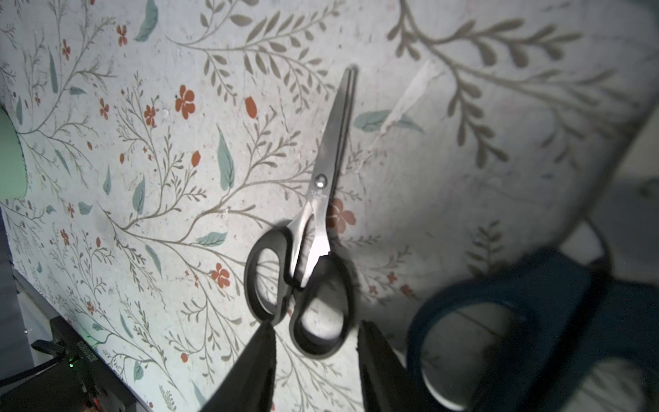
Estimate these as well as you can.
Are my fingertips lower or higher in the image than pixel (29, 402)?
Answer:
In the image, the fingertips appear higher than pixel (29, 402).
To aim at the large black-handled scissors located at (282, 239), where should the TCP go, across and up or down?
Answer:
1.8 cm to the left and 2.6 cm up to line up with the large black-handled scissors located at (282, 239).
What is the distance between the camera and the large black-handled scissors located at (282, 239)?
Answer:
I'd say 10.6 cm.
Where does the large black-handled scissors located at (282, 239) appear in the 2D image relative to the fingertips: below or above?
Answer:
In the 2D image, the large black-handled scissors located at (282, 239) is above the fingertips.
